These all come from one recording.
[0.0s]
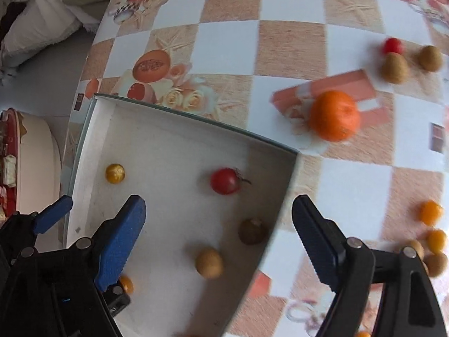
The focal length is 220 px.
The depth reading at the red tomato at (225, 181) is 16.3 cm.
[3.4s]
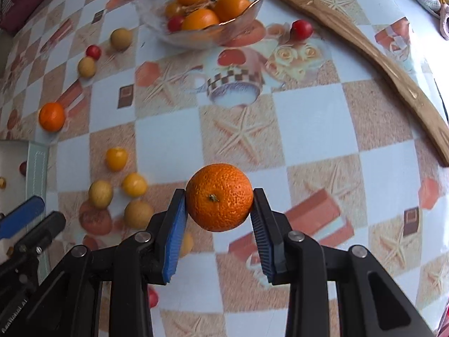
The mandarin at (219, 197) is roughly 3.3 cm across.
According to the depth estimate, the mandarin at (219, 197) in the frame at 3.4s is 10.0 cm from the camera.
